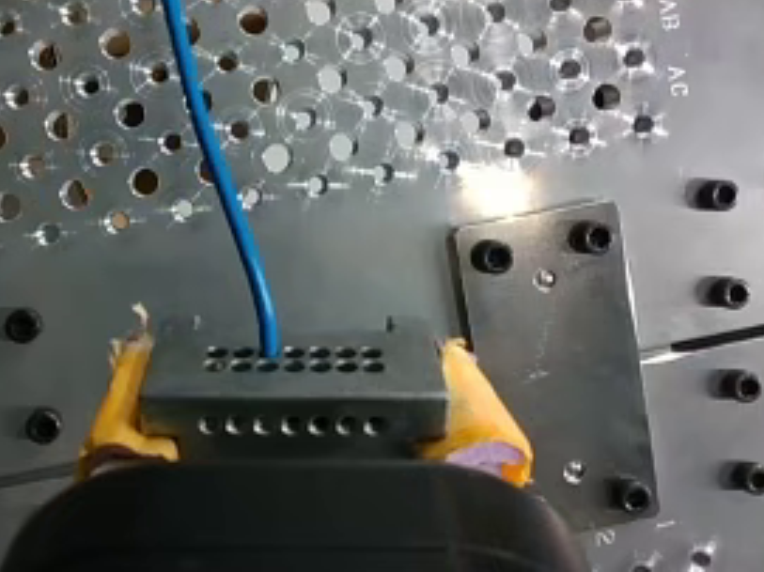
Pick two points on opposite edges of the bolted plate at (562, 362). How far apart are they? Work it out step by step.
Physical size ≈ 9.8 cm
Edge pixels: (532, 216), (580, 528)
Size in pixels = √((580 − 532)² + (528 − 216)²) = 316 px
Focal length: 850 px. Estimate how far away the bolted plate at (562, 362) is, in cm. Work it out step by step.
Distance from the camera = focal length × physical size / size in pixels = 850 × 9.8 / 316 = 26.4 cm
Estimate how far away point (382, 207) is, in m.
0.26
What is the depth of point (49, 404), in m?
0.25
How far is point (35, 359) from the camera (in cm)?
25.1
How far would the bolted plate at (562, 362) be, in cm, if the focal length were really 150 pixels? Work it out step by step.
Distance from the camera = focal length × physical size / size in pixels = 150 × 9.8 / 316 = 4.7 cm
